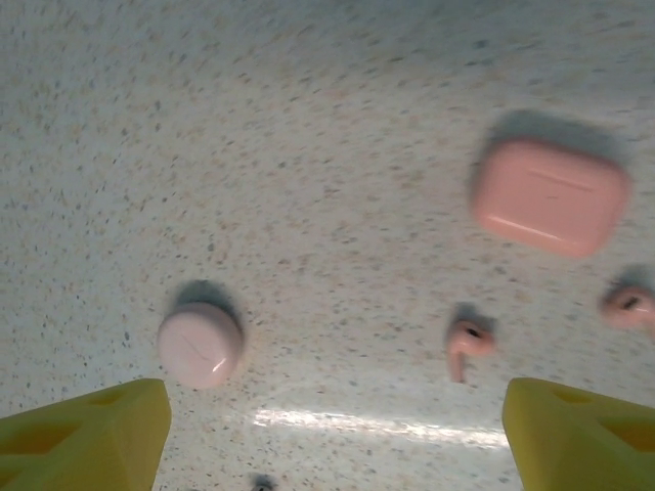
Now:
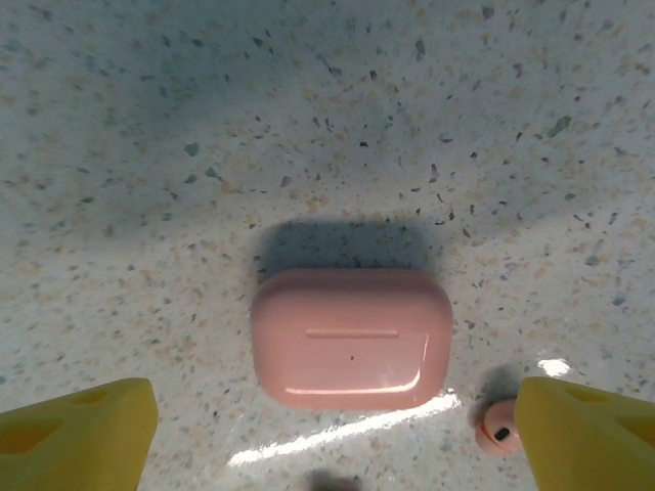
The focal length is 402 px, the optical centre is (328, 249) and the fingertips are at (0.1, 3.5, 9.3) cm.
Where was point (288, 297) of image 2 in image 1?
[520, 144]
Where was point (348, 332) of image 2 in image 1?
[556, 179]
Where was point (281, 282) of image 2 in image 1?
[515, 138]
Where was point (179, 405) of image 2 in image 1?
[391, 220]
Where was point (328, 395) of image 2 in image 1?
[516, 228]
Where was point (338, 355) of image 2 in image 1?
[542, 194]
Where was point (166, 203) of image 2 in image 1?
[447, 74]
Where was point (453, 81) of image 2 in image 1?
out of view
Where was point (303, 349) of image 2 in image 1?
[519, 182]
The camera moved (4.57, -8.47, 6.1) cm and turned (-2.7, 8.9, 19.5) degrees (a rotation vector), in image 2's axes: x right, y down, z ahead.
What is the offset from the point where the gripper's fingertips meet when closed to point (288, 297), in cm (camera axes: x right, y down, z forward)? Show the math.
Match in image 1: (520, 144)
Lens distortion: small
With the camera's turn undone = (520, 144) rotated by (2.7, -8.9, -19.5) degrees = (405, 84)
Shift in y = 84 − 297 = -213 px
Pixels from centre = 84 − 249 = -165 px
Depth = (focal length × move down − pixels from centre × move ahead) ÷ shift = (402 × (-8.47) − (-165) × 6.1) ÷ (-213) = (-3404.94 − (-1006.5)) ÷ (-213) = -2398.44 ÷ (-213) = 11.3 cm
Right of the camera = (x − centre x) × depth ÷ focal length = (288 − 328) × 11.3 ÷ 402 = -1.1 cm
Down from the camera = (y − centre y) × depth ÷ focal length = (297 − 249) × 11.3 ÷ 402 = 1.3 cm
Offset = (right, down, depth) − fingertips = (-1.1, 1.3, 11.3) − (0.1, 3.5, 9.3) = (-1.2, -2.2, 2.0) cm
Is that point where the fingertips would close? no
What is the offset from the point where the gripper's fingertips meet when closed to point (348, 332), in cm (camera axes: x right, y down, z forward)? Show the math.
Match in image 1: (556, 179)
Lens distortion: small
With the camera's turn undone = (556, 179) rotated by (2.7, -8.9, -19.5) degrees = (446, 106)
Shift in y = 106 − 332 = -226 px
Pixels from centre = 106 − 249 = -143 px
Depth = (focal length × move down − pixels from centre × move ahead) ÷ shift = (402 × (-8.47) − (-143) × 6.1) ÷ (-226) = (-3404.94 − (-872.3)) ÷ (-226) = -2532.64 ÷ (-226) = 11.2 cm
Right of the camera = (x − centre x) × depth ÷ focal length = (348 − 328) × 11.2 ÷ 402 = 0.6 cm
Down from the camera = (y − centre y) × depth ÷ focal length = (332 − 249) × 11.2 ÷ 402 = 2.3 cm
Offset = (right, down, depth) − fingertips = (0.6, 2.3, 11.2) − (0.1, 3.5, 9.3) = (0.5, -1.2, 1.9) cm
Is that point where the fingertips would close? no
